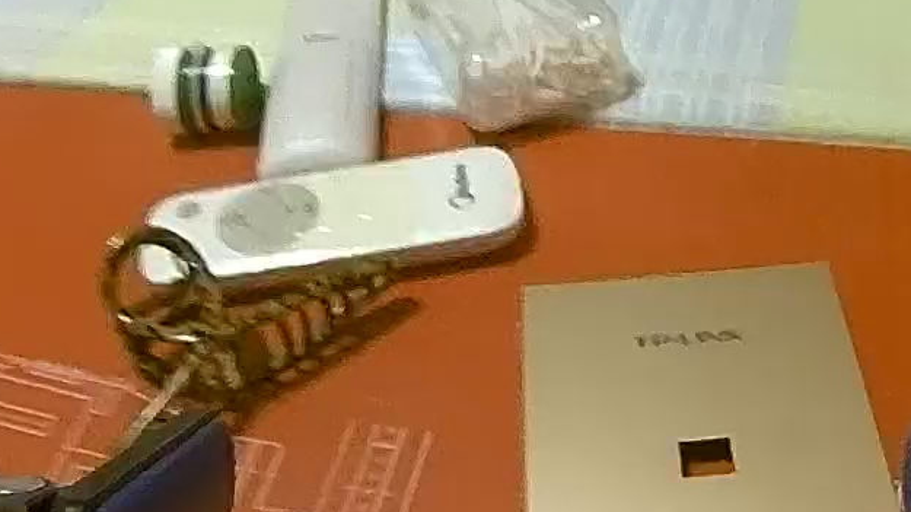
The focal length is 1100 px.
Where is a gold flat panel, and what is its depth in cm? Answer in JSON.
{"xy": [706, 416], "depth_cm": 25.9}
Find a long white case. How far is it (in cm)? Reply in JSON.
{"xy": [327, 59], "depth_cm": 37.4}
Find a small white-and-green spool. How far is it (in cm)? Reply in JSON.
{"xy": [206, 88], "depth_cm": 35.8}
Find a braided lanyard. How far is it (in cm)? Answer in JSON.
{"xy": [247, 314], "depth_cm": 27.7}
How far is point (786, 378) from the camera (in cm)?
26.7
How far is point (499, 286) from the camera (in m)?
0.31
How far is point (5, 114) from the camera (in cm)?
39.4
